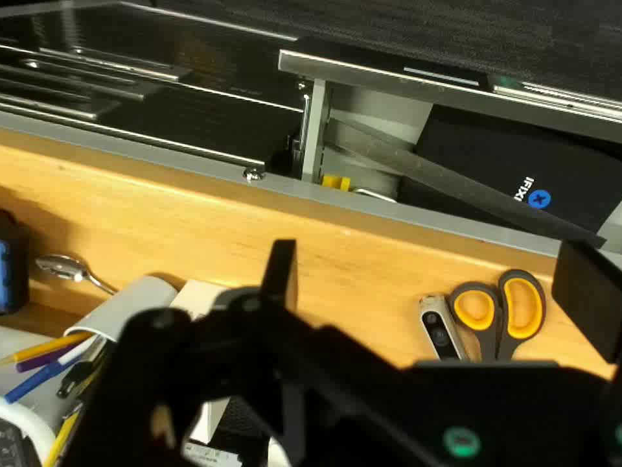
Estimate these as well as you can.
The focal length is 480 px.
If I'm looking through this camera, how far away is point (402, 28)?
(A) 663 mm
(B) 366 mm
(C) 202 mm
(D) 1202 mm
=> D
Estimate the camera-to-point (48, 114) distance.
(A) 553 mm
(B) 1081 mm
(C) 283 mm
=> A
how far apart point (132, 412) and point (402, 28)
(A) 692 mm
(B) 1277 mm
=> B
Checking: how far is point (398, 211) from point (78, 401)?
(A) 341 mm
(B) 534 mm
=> A
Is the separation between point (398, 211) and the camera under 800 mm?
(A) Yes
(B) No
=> A
